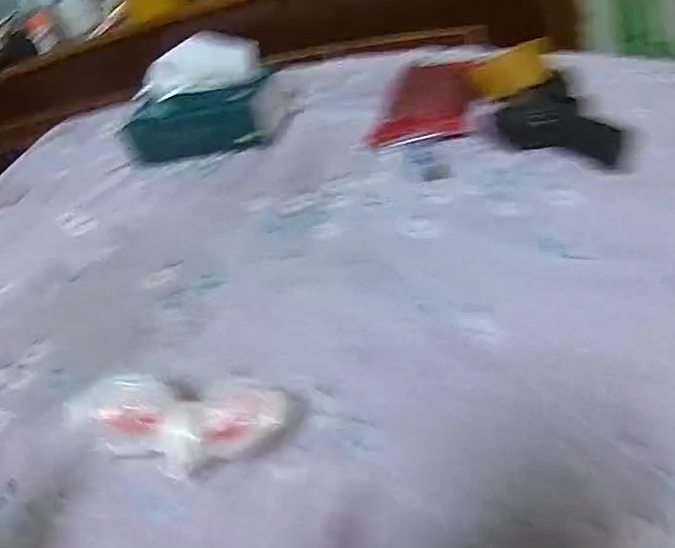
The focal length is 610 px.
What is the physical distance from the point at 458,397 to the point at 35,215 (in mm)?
489

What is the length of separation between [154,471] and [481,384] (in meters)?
0.167

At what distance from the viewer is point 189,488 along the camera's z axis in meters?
0.270

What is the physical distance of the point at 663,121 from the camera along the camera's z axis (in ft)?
1.504

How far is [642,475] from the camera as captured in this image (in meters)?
0.226

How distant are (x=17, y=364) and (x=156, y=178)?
0.236 meters

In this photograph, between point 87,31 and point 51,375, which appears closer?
point 51,375

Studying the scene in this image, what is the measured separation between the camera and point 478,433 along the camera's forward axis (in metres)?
0.261

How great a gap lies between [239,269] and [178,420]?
136 mm

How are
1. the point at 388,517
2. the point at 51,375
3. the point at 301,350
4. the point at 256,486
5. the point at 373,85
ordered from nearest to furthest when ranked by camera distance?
the point at 388,517
the point at 256,486
the point at 301,350
the point at 51,375
the point at 373,85

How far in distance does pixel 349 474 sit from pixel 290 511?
1.22 inches

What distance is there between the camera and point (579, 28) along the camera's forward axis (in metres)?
0.770

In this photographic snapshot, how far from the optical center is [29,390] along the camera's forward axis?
0.358m

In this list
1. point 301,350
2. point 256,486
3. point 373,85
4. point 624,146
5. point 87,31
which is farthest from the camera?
point 87,31

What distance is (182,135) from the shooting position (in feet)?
1.821

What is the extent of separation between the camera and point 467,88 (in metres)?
0.517

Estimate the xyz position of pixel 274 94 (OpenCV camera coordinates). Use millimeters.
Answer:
(-54, -175, 569)

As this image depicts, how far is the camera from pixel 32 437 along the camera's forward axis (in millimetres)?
321

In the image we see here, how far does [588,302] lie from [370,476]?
15.5 centimetres

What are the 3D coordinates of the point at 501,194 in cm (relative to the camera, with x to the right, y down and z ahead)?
(11.2, -5.8, 40.8)

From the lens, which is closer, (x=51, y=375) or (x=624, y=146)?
(x=51, y=375)

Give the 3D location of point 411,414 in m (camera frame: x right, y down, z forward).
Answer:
(0.035, 0.064, 0.277)

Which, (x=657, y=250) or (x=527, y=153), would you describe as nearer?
(x=657, y=250)
